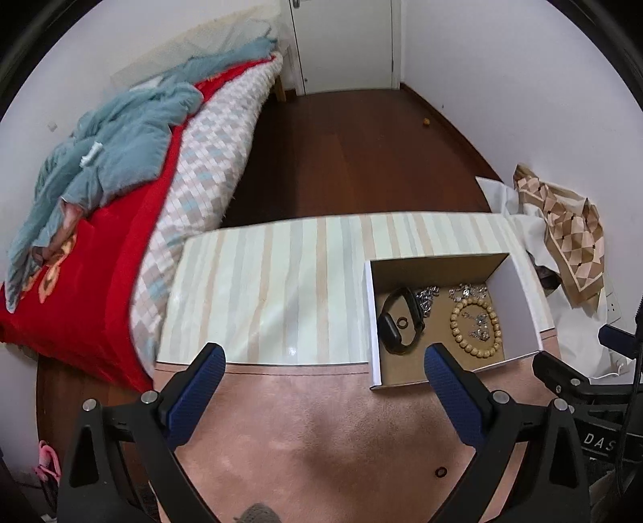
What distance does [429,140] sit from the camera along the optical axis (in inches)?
48.45

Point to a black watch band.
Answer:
(397, 322)

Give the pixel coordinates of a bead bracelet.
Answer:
[476, 328]

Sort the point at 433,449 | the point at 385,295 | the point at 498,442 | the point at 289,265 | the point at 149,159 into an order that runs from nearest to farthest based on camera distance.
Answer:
the point at 498,442 → the point at 433,449 → the point at 385,295 → the point at 289,265 → the point at 149,159

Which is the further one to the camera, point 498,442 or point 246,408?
point 246,408

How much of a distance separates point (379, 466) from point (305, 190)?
1046 millimetres

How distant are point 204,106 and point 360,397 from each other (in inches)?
37.69

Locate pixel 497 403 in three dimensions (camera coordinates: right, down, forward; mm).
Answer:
(60, 45, 61)

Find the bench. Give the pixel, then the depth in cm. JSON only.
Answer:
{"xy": [281, 422], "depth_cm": 23.1}

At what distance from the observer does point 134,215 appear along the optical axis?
0.35 meters

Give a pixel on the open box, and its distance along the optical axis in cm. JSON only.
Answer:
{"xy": [373, 322], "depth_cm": 20.8}

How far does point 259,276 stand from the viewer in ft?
1.07

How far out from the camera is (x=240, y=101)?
690 millimetres

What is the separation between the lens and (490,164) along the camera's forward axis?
96.7 cm

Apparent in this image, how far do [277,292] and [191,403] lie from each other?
0.765ft

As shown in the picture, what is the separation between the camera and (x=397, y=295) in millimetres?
289

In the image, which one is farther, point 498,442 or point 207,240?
point 207,240

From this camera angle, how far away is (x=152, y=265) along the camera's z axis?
0.32 meters

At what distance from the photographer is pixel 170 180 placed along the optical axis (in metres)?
0.43

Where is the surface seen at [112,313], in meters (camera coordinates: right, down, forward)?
(-0.303, 0.058, 0.255)

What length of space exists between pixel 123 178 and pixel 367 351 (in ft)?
1.97
